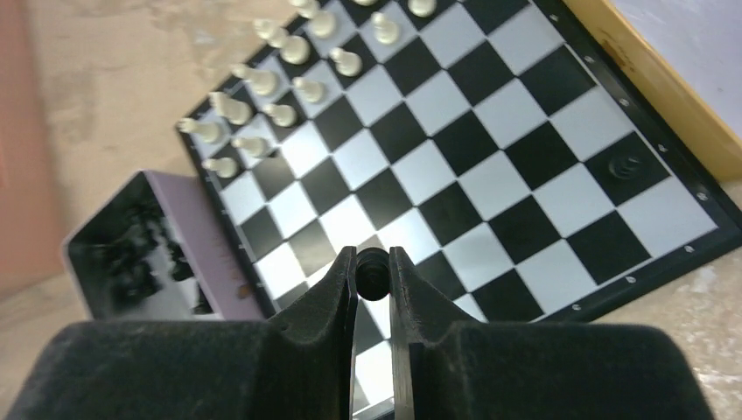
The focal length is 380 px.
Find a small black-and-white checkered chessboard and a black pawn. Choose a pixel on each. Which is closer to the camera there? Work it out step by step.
Small black-and-white checkered chessboard: pixel (446, 157), depth ≈ 24.0 cm
Black pawn: pixel (625, 166), depth ≈ 20.6 cm
Comparison: 20.6 < 24.0
Closer to the camera: black pawn
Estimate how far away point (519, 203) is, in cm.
22.5
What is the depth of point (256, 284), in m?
0.28
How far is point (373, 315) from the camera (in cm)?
25.2
